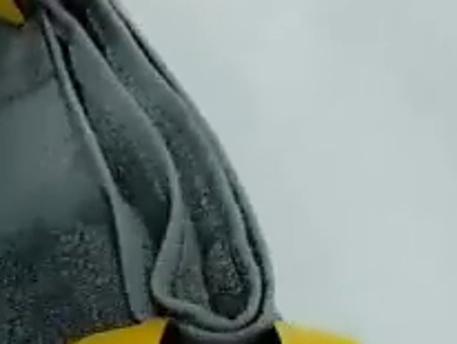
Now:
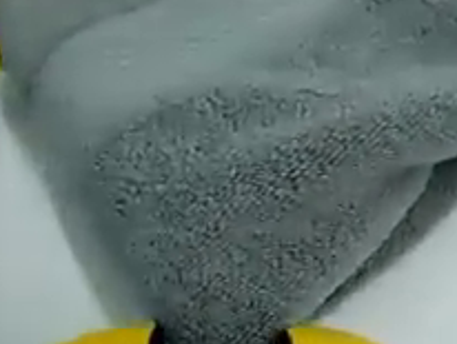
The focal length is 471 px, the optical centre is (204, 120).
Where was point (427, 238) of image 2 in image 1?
out of view
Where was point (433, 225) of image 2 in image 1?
out of view
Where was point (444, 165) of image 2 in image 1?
out of view
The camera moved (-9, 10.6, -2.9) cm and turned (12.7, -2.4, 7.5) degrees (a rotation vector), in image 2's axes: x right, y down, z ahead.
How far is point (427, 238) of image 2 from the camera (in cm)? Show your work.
Match in image 1: out of view, so can't triangulate
Depth ≈ 15.1 cm
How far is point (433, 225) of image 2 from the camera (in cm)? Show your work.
Match in image 1: out of view, so can't triangulate
Depth ≈ 15.2 cm
